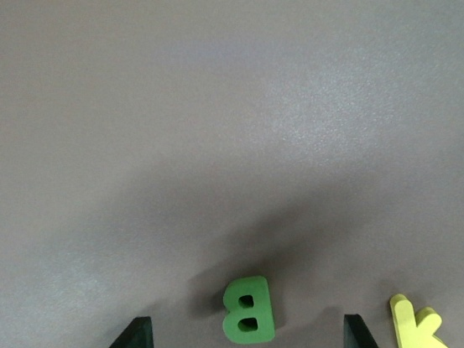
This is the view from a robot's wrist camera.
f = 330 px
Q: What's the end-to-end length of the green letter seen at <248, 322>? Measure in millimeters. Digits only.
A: 32
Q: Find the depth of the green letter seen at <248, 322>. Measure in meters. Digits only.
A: 0.163
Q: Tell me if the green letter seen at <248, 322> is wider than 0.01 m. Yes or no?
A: Yes
